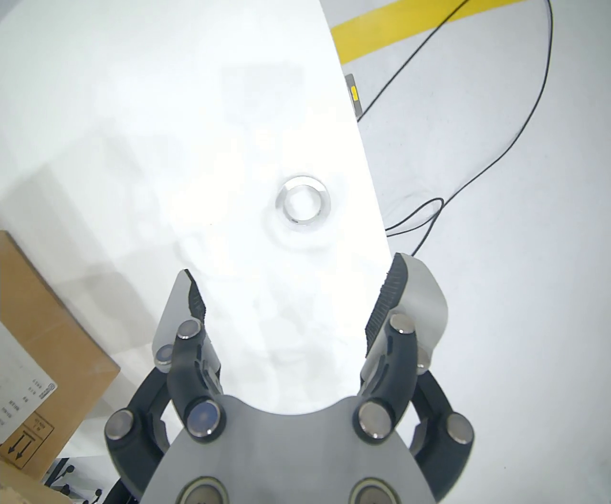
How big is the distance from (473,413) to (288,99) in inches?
63.28

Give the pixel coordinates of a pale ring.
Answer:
(303, 202)

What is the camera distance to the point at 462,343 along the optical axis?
998 millimetres

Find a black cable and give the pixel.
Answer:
[475,178]

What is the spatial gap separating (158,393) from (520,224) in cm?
112.1

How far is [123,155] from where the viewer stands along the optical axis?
21.2 cm

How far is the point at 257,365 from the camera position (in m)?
0.318

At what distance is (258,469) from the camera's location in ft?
0.170

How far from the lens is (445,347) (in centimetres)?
100.9

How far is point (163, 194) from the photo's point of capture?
22.7 centimetres

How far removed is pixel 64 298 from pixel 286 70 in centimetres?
37.2

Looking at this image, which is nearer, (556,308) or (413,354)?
(413,354)

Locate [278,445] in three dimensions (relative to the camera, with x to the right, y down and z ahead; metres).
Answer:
(-0.005, 0.045, 0.056)

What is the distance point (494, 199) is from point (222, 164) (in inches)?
36.90

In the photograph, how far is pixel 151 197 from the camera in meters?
0.228

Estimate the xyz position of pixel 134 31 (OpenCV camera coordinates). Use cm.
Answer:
(-13.5, -18.5, 16.9)

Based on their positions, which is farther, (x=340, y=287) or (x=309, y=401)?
(x=309, y=401)

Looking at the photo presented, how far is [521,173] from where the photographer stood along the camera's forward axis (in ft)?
2.402
